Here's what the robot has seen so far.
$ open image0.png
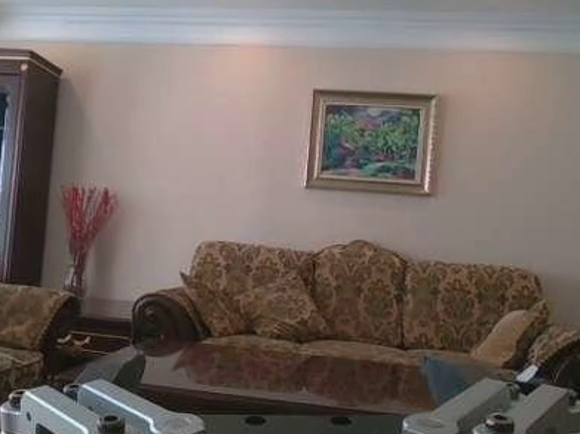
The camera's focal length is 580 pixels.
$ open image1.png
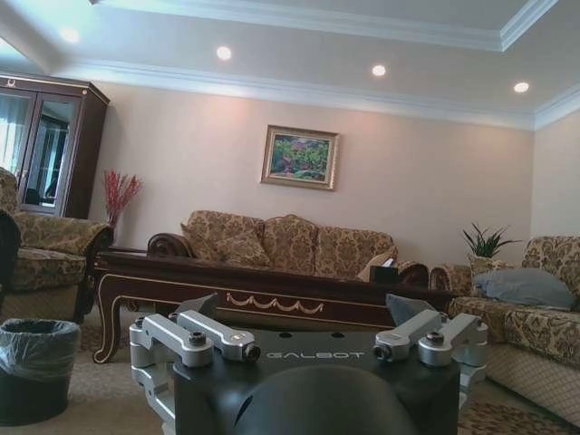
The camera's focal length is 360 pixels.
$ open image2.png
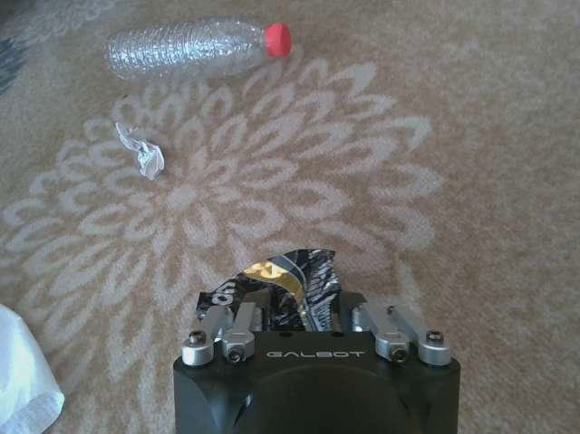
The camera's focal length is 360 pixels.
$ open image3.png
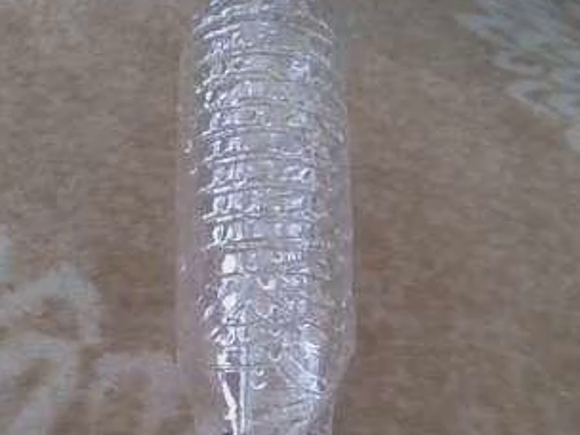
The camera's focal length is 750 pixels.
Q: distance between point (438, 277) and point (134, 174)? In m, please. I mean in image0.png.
It's about 2.10 meters.
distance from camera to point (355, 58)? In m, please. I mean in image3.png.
About 0.51 meters from the camera.
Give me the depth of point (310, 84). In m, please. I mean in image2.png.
Estimated at 0.37 meters.
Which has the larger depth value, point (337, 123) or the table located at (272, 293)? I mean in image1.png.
Point (337, 123) is further away.
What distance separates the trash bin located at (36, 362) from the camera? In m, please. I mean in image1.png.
Around 1.07 meters.
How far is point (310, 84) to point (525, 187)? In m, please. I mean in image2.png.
I get 0.22 meters.
